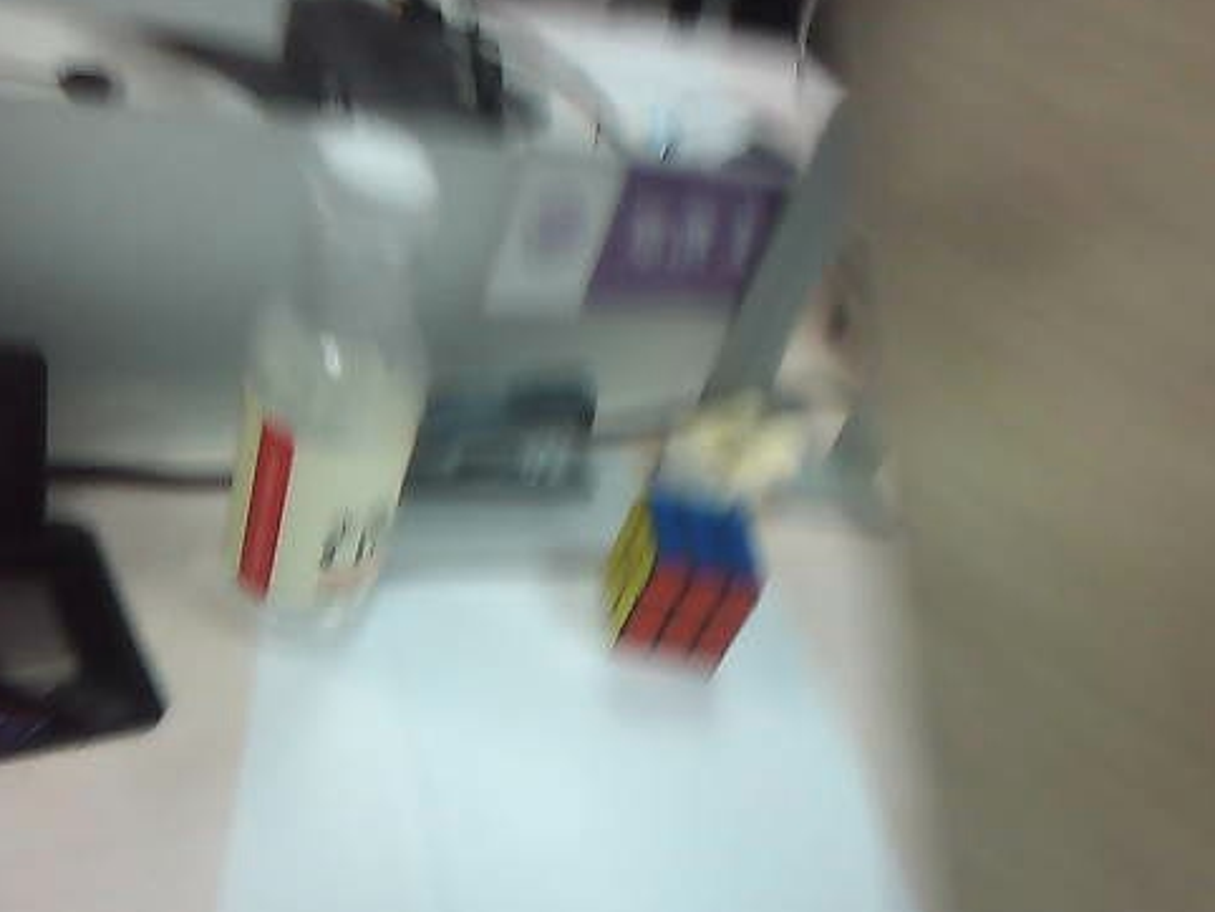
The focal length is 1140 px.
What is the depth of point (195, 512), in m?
0.50
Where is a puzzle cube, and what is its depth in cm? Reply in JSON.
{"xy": [684, 575], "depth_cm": 51.2}
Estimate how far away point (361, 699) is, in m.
0.46
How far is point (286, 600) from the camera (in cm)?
47.5
